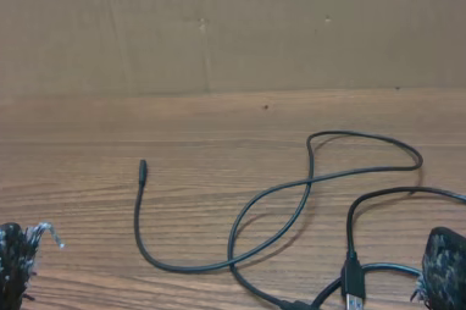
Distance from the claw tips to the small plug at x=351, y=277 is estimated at nine inches.
